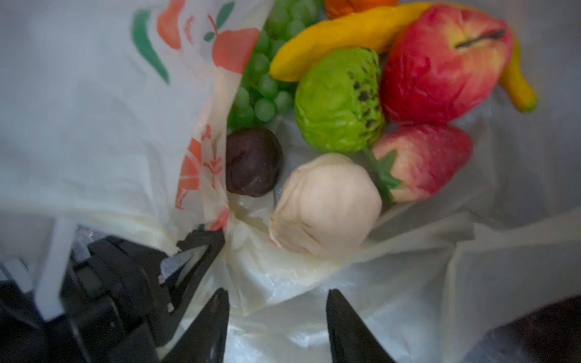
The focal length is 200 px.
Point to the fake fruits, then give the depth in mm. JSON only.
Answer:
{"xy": [339, 103], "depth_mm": 133}

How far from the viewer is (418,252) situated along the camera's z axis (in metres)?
0.16

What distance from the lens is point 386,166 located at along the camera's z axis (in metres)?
0.14

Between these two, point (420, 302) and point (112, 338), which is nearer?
point (112, 338)

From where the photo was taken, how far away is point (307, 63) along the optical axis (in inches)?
6.02

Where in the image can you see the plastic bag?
(94, 125)

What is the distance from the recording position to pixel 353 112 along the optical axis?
13.3 centimetres

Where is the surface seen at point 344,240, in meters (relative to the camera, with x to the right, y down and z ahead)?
(0.042, 0.035, 0.129)

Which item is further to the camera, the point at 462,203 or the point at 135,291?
the point at 462,203

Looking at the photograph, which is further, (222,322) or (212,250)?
(212,250)

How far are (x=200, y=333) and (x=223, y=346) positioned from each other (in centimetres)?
2.7

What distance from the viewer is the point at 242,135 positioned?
160 mm

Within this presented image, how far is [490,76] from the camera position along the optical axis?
0.386 ft

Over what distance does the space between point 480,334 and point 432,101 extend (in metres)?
0.16

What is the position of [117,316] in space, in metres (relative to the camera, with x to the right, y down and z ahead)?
(-0.073, 0.058, 0.093)

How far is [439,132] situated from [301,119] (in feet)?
0.30

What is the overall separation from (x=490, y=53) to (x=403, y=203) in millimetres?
98

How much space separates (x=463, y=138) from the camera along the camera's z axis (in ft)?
0.44

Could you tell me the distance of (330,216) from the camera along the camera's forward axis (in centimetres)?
12.5
